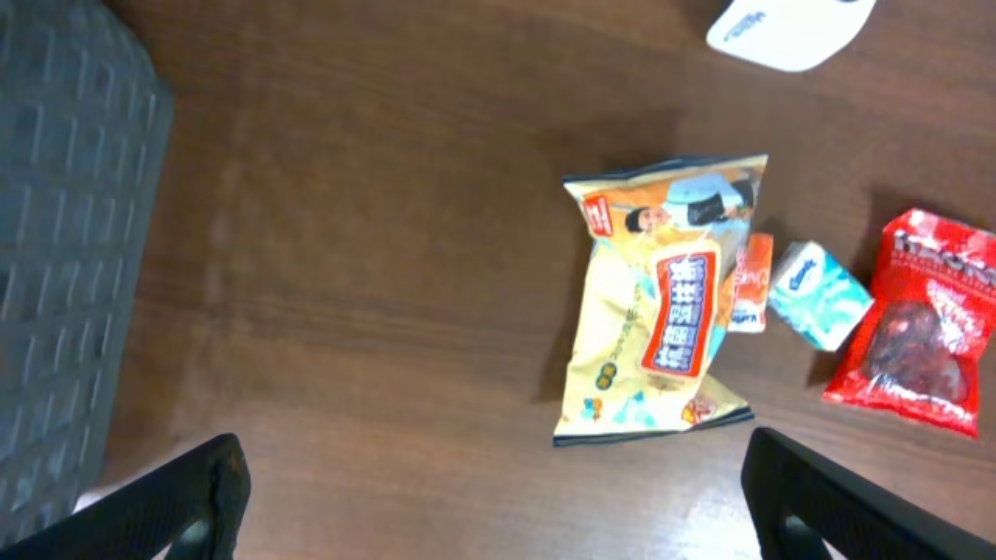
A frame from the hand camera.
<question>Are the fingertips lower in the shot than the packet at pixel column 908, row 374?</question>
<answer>Yes.</answer>
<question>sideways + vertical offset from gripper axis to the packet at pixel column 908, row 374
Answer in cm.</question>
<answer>It's 31.4 centimeters right and 16.1 centimeters down.</answer>
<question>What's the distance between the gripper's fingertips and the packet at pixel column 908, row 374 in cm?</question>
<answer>42.9 centimeters away.</answer>
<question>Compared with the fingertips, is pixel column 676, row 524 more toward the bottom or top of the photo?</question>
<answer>Pixel column 676, row 524 is closer to the bottom edge than the fingertips.</answer>
